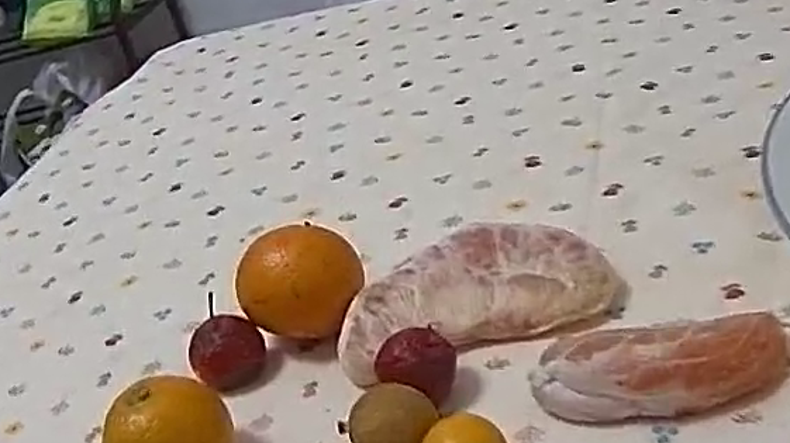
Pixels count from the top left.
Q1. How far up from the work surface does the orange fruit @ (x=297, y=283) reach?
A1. 0.036 metres.

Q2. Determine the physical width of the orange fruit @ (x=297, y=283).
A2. 0.039 metres.

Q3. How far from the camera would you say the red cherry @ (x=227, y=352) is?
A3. 0.337 metres.

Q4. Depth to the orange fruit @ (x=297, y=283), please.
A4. 0.336 metres.

